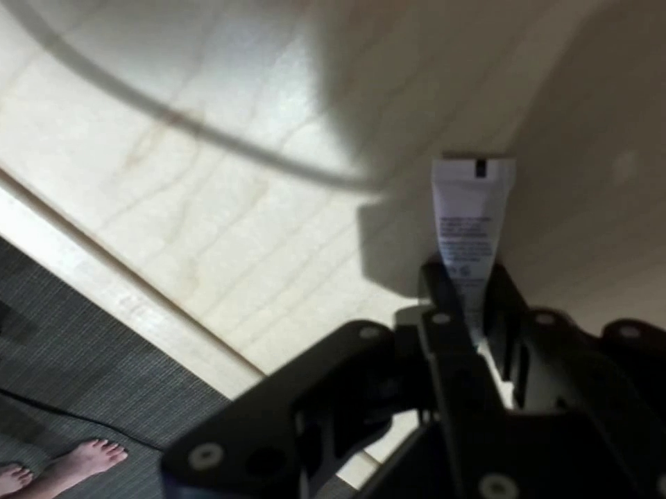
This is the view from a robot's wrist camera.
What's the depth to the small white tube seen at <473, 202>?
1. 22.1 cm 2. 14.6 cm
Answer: 2. 14.6 cm
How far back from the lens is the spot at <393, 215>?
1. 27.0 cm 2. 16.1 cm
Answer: 2. 16.1 cm
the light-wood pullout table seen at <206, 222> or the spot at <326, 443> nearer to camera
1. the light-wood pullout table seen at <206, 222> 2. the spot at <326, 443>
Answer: 2. the spot at <326, 443>
